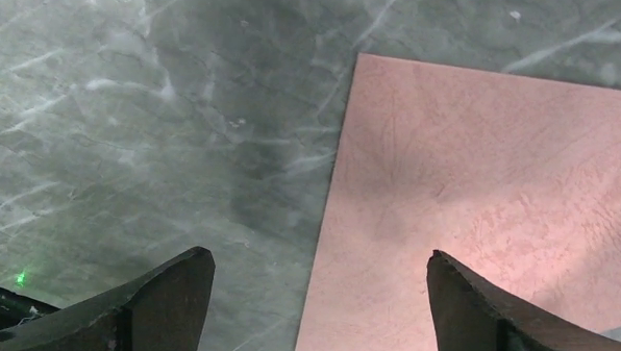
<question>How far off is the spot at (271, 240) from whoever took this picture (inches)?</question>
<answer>7.0 inches</answer>
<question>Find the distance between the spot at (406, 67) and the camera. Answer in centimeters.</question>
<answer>13.7 centimeters</answer>
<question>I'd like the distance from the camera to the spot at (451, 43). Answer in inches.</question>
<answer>5.3 inches</answer>
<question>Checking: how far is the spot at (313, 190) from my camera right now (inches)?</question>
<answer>6.5 inches</answer>
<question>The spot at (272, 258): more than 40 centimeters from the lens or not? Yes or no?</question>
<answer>No</answer>
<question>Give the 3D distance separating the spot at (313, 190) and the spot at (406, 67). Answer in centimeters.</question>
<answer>5.5 centimeters</answer>
